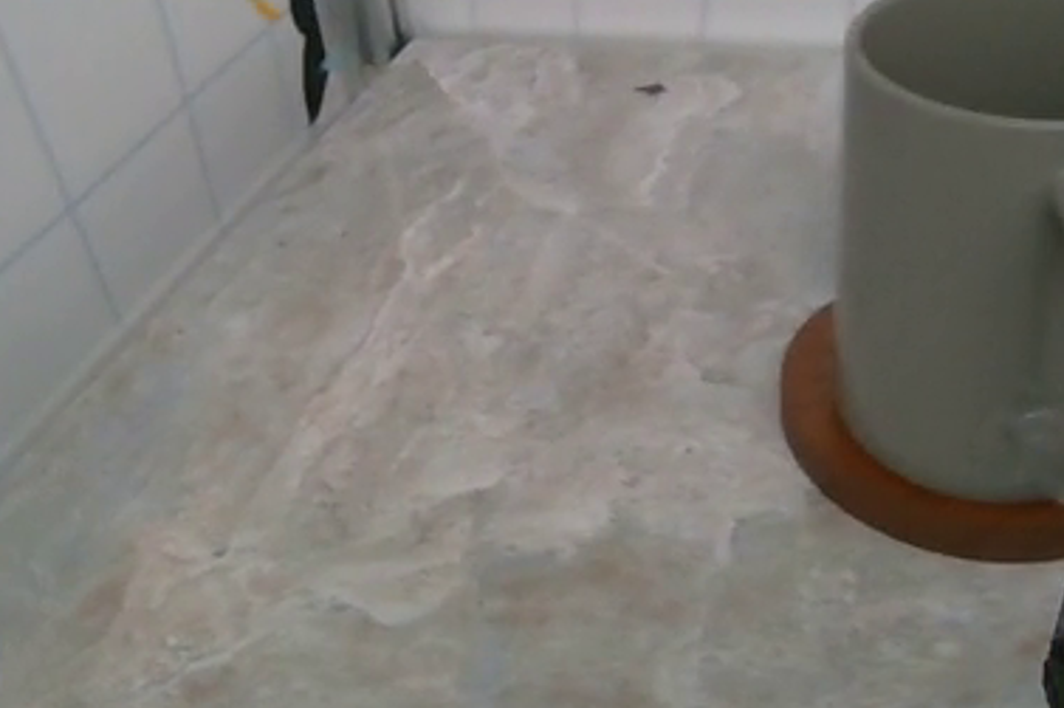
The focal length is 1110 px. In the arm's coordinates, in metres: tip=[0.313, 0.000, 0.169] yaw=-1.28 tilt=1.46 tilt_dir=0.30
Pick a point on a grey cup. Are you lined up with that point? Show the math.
Grey cup: at (1014, 229)
Where the gripper would land if it went straight down: below the image
Error right in the image ≈ 0.101 m
Error up in the image ≈ 0.134 m
Image right, in the arm's axes = (cos(yaw), sin(yaw)) = (cos(-1.28), sin(-1.28)) = (0.287, -0.958)
Image up, in the arm's axes = (-sin(yaw), cos(yaw)) = (0.958, 0.287)
Move = error right * image right + error up * image up = 0.101 * (0.287, -0.958) + 0.134 * (0.958, 0.287) = (0.157, -0.058) m
Target = tip + move = (0.313, 0.000) + (0.157, -0.058) = (0.470, -0.058) m
Distance to move = sqrt(0.157^2 + (-0.058)^2) = 0.167 m
Lined up (within 0.02 m)? 0.167 >= 0.02, so no
